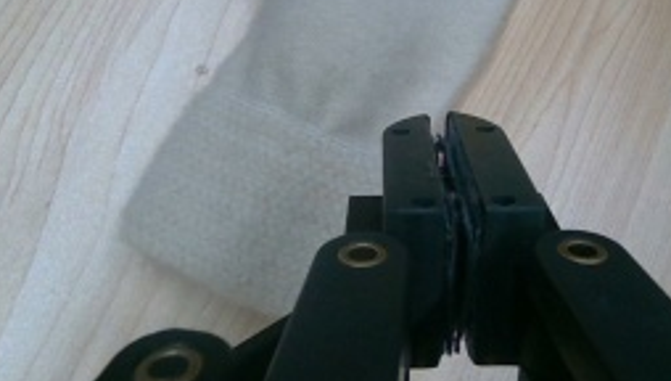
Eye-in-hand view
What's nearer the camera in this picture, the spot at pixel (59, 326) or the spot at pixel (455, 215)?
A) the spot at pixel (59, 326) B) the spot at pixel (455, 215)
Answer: B
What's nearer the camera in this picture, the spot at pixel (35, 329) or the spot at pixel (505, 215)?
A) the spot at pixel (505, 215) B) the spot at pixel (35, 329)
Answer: A
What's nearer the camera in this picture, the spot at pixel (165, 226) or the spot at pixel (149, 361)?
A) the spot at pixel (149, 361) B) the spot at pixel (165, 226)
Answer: A
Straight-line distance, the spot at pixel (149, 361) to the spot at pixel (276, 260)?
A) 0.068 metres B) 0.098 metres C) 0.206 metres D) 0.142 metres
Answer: B
